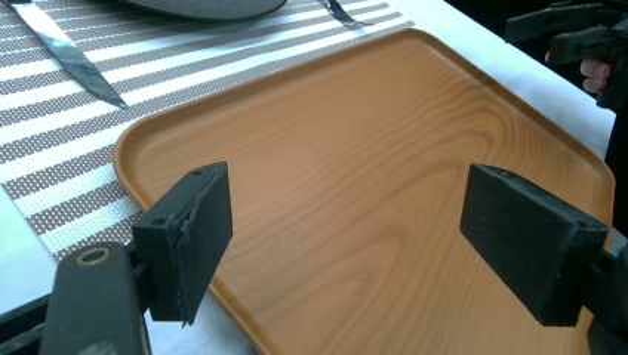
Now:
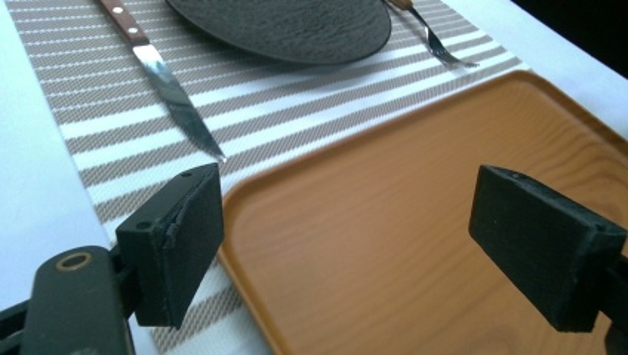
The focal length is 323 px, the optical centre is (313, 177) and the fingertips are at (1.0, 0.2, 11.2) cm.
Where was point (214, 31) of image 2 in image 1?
out of view
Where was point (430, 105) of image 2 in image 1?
[328, 56]
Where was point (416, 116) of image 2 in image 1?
[316, 65]
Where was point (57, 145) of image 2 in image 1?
out of view
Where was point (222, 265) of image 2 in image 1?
[129, 193]
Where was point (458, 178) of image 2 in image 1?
[357, 115]
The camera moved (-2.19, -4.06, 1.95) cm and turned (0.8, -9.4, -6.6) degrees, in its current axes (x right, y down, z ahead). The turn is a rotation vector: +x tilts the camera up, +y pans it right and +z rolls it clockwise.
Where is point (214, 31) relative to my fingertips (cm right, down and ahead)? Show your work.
Match in image 1: out of view, so can't triangulate
Estimated depth ≈ 22.7 cm
Right of the camera ≈ -7.1 cm
Down from the camera ≈ -10.4 cm
Offset = (right, down, depth) − fingertips = (-7.1, -10.4, 22.7) − (1.0, 0.2, 11.2) = (-8.1, -10.6, 11.5) cm
Between the fingers? no
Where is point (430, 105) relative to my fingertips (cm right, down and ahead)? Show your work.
Match in image 1: (328, 56)
Lens distortion: small
With the camera's turn undone = (328, 56) rotated by (-0.8, 9.4, 6.6) degrees = (396, 64)
Parallax in y = 64 − 105 = -41 px
Pixels from centre = 64 − 177 = -113 px
Depth = (focal length × move down − pixels from centre × move ahead) / parallax = (323 × (-4.06) − (-113) × 1.95) / (-41) = (-1311.38 − (-220.35)) / (-41) = -1091.03 / (-41) = 26.6 cm
Right of the camera = (x − centre x) × depth / focal length = (430 − 313) × 26.6 / 323 = 9.6 cm
Down from the camera = (y − centre y) × depth / focal length = (105 − 177) × 26.6 / 323 = -5.9 cm
Offset = (right, down, depth) − fingertips = (9.6, -5.9, 26.6) − (1.0, 0.2, 11.2) = (8.6, -6.1, 15.4) cm
Between the fingers? no
